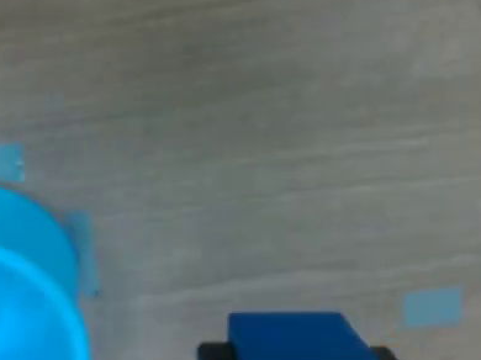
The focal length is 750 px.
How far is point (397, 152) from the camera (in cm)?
33.2
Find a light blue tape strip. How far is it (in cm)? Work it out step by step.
Pixel: (434, 306)
Edge pixels: (404, 310), (462, 304)
Apparent span = √((462 - 404)² + (310 - 304)²) = 58 px
Physical span ≈ 2.7 cm
Distance = focal length · physical span / apparent span = 750 · 2.7 / 58 = 34.9 cm
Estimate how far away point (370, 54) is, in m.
0.319
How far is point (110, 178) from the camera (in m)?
0.333
